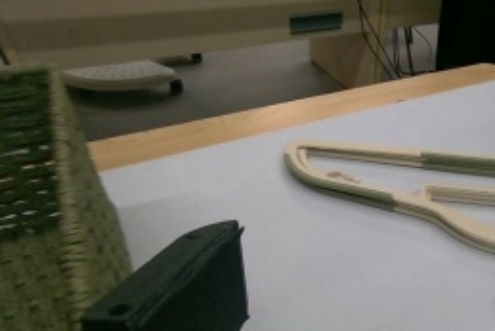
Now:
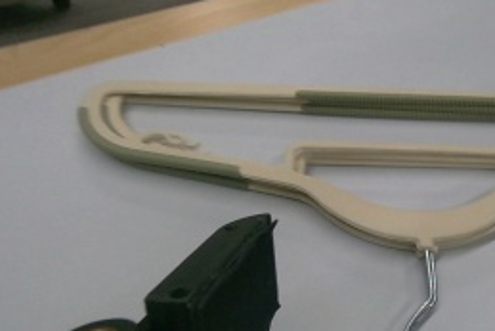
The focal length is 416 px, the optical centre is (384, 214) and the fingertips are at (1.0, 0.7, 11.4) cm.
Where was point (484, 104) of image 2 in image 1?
out of view
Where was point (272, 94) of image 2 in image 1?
[404, 153]
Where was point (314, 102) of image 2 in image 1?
[433, 160]
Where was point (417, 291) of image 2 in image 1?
out of view
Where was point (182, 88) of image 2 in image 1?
[346, 146]
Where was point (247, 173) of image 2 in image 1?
[396, 199]
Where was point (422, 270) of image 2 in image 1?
out of view
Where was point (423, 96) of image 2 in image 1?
out of view
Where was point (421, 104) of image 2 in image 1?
out of view
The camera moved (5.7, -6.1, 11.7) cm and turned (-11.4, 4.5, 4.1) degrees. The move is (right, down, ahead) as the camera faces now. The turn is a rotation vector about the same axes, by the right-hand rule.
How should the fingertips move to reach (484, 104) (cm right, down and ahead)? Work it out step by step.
In image 1: out of view, so can't triangulate
Depth ≈ 30.6 cm
Right of the camera = (x - centre x) * depth / focal length = (484 - 384) * 30.6 / 416 = 7.4 cm
Down from the camera = (y - centre y) * depth / focal length = (104 - 214) * 30.6 / 416 = -8.1 cm
Offset = (right, down, depth) - fingertips = (7.4, -8.1, 30.6) - (1.0, 0.7, 11.4) = (6.4, -8.8, 19.2) cm
Is that point where the fingertips would close? no
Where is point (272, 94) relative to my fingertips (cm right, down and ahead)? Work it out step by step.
In image 1: (404, 153)
Lens distortion: small
Without the rotation = (404, 153) rotated by (11.4, -4.5, -4.1) degrees = (364, 65)
Parallax in x = 364 - 272 = 92 px
Pixels from centre = 364 - 384 = -20 px
Depth = (focal length * move right - pixels from centre * move ahead) / parallax = (416 * 5.7 - (-20) * 11.7) / 92 = (2371.2 - (-234)) / 92 = 2605.2 / 92 = 28.3 cm
Right of the camera = (x - centre x) * depth / focal length = (272 - 384) * 28.3 / 416 = -7.6 cm
Down from the camera = (y - centre y) * depth / focal length = (94 - 214) * 28.3 / 416 = -8.2 cm
Offset = (right, down, depth) - fingertips = (-7.6, -8.2, 28.3) - (1.0, 0.7, 11.4) = (-8.6, -8.9, 16.9) cm
Is that point where the fingertips would close? no
